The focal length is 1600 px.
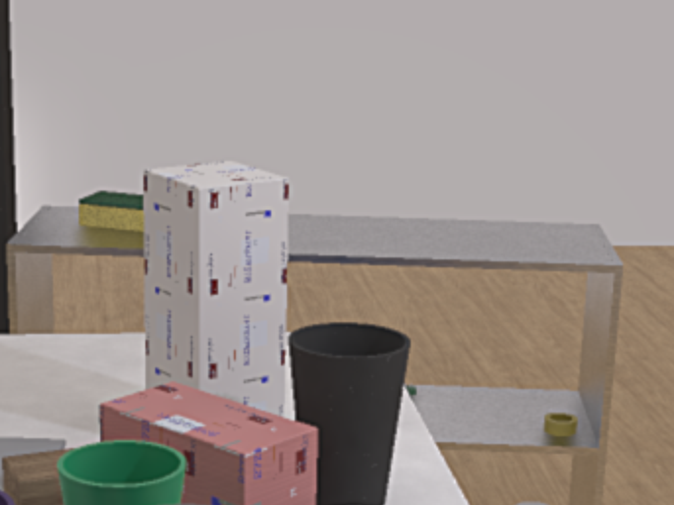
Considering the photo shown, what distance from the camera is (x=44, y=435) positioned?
112.5 cm

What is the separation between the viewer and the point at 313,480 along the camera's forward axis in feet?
3.137

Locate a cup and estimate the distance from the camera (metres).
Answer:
[350,407], 0.974 metres

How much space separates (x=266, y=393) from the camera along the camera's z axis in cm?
111.1

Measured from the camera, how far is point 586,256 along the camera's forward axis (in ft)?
7.130

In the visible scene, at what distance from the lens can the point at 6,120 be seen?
2.694m
